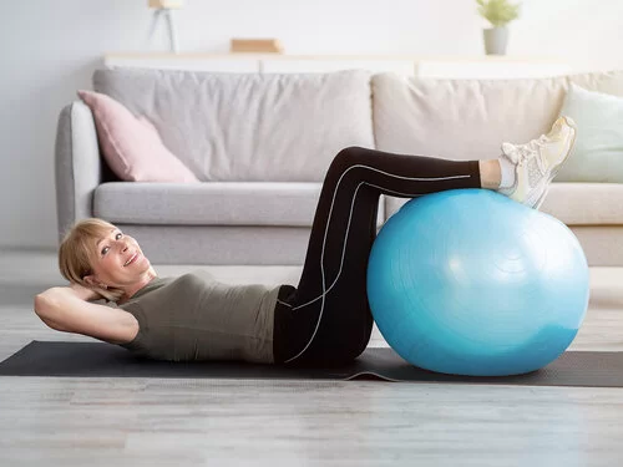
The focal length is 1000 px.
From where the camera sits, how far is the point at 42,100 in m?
5.72

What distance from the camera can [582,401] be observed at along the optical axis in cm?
224

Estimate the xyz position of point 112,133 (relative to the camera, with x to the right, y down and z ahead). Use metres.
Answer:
(-0.78, -0.39, 3.89)

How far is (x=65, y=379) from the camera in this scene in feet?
7.89

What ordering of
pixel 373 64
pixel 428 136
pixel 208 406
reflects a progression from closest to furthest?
1. pixel 208 406
2. pixel 428 136
3. pixel 373 64

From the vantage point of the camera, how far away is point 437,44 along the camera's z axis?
5.75 metres

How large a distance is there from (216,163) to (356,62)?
1541 mm

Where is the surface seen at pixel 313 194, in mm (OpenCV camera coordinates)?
(7, -139, 3606)

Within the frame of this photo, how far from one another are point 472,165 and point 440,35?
350cm

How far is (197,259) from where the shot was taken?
358 centimetres

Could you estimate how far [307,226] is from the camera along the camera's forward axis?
11.8 ft

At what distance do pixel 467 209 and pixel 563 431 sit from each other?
1.88 ft

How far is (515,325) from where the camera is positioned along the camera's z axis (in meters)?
2.30

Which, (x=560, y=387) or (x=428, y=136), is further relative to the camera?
(x=428, y=136)

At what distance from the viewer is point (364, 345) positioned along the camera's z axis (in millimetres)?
2540

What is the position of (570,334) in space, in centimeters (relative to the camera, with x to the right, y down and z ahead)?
(62, 24, 241)

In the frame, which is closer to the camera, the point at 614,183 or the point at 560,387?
the point at 560,387

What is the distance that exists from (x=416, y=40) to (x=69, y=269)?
12.0 ft

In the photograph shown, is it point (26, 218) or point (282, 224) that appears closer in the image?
point (282, 224)

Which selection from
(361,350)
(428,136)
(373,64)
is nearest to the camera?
(361,350)

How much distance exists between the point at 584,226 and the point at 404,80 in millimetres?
1224

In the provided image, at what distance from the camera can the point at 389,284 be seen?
7.75ft

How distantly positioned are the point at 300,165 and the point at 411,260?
78.4 inches
